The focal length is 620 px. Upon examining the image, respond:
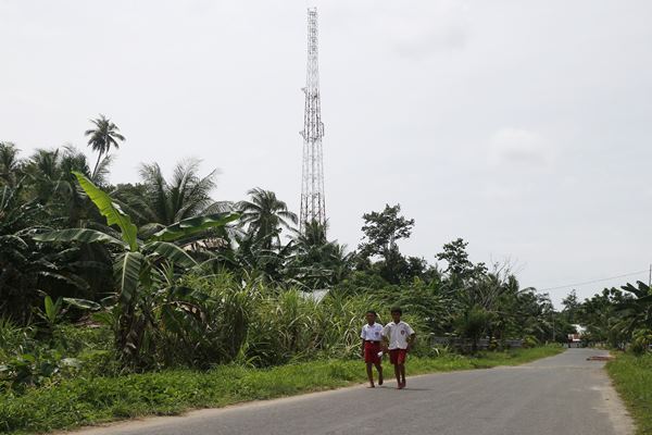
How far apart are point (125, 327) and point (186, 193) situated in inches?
786

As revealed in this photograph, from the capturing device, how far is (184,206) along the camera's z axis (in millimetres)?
31141

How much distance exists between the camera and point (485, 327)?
35.1 m

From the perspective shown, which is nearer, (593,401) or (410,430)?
(410,430)

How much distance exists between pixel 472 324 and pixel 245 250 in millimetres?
13132

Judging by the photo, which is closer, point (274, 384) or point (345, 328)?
point (274, 384)

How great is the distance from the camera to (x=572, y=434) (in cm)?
738

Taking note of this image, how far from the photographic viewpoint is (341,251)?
144ft

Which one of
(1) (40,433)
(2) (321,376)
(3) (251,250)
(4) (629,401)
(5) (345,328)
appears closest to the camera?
(1) (40,433)

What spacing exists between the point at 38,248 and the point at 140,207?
655 centimetres

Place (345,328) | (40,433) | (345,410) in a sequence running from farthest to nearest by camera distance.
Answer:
1. (345,328)
2. (345,410)
3. (40,433)

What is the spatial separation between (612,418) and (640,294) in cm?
2368

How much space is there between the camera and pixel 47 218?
89.8 ft

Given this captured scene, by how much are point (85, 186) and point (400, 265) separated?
44682 mm

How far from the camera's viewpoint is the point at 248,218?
141 feet

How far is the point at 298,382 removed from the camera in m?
12.1

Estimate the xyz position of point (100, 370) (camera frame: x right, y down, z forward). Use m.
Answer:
(-4.27, 2.89, 11.71)

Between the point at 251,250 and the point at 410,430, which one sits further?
the point at 251,250

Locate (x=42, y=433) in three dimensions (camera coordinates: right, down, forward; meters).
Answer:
(-3.19, 2.43, 6.96)

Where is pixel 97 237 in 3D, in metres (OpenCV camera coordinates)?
(-4.64, 0.41, 12.54)

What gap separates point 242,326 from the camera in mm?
15445

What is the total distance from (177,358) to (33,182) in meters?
22.4

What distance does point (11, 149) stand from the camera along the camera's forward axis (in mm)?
39594
